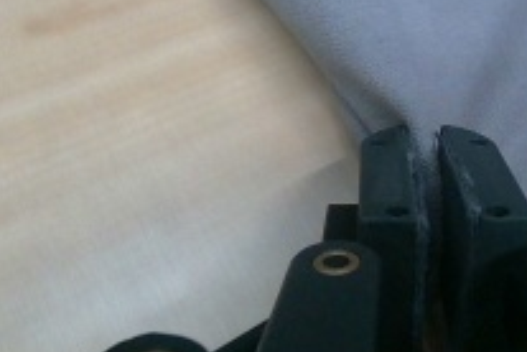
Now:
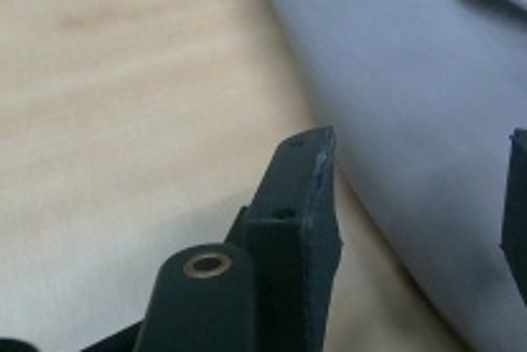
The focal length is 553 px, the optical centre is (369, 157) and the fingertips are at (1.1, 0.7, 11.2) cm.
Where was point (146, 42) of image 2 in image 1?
[122, 43]
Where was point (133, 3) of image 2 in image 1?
out of view
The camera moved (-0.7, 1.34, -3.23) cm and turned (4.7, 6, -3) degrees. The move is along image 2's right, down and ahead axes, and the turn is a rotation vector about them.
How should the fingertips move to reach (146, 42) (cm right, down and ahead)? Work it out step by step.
Same point in image 1: (122, 43)
Lens distortion: small
Without the rotation = (122, 43) rotated by (-4.7, -6, 3) degrees = (59, 70)
Disparity in x = 59 - 146 = -87 px
Pixels from centre = 59 - 369 = -310 px
Depth = (focal length × move right - pixels from centre × move ahead) / disparity = (553 × (-0.7) - (-310) × (-3.23)) / (-87) = (-387.1 - 1001.3) / (-87) = -1388.4 / (-87) = 16.0 cm
Right of the camera = (x - centre x) × depth / focal length = (146 - 369) × 16.0 / 553 = -6.5 cm
Down from the camera = (y - centre y) × depth / focal length = (42 - 157) × 16.0 / 553 = -3.3 cm
From the fingertips = (right, down, depth) - fingertips = (-6.5, -3.3, 16.0) - (1.1, 0.7, 11.2) = (-7.6, -4.0, 4.8) cm
Would the fingertips close on that exact spot? no
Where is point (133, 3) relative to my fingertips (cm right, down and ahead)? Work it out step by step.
Same point in image 1: out of view, so can't triangulate
Estimated depth ≈ 16.7 cm
Right of the camera = (x - centre x) × depth / focal length = (133 - 369) × 16.7 / 553 = -7.1 cm
Down from the camera = (y - centre y) × depth / focal length = (3 - 157) × 16.7 / 553 = -4.7 cm
From the fingertips = (right, down, depth) - fingertips = (-7.1, -4.7, 16.7) - (1.1, 0.7, 11.2) = (-8.2, -5.4, 5.5) cm
Would the fingertips close on that exact spot? no
